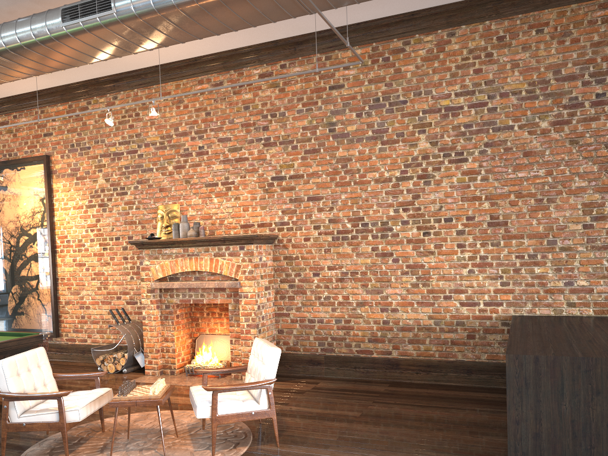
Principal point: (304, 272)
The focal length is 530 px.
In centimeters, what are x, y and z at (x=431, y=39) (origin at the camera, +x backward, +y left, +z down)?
(-622, -151, -276)

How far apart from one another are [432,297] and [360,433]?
88.0 inches

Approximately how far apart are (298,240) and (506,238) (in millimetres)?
2574

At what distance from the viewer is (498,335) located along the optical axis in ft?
20.0

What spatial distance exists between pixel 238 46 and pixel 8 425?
17.2 ft

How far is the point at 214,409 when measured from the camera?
4299mm

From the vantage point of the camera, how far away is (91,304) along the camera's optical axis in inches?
333

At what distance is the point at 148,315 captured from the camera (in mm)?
7344

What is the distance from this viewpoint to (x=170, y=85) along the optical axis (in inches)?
302

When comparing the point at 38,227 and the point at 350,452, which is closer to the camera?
the point at 350,452

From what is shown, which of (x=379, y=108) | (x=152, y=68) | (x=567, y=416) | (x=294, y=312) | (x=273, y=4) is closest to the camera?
(x=567, y=416)

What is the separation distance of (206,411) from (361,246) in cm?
318

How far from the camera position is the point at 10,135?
29.4ft

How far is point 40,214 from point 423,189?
6.28m

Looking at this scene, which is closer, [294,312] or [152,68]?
[294,312]

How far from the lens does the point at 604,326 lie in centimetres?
496

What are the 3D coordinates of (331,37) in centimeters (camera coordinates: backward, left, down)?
(-660, -34, -295)

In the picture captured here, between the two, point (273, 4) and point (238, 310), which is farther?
point (238, 310)

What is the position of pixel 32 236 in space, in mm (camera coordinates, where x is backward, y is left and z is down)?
(-8822, 4551, -610)

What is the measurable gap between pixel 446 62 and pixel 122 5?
3648mm

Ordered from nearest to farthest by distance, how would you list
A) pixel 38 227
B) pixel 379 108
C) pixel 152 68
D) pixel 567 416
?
pixel 567 416
pixel 379 108
pixel 152 68
pixel 38 227

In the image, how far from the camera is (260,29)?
21.2 feet

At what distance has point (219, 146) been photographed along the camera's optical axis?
7399 mm
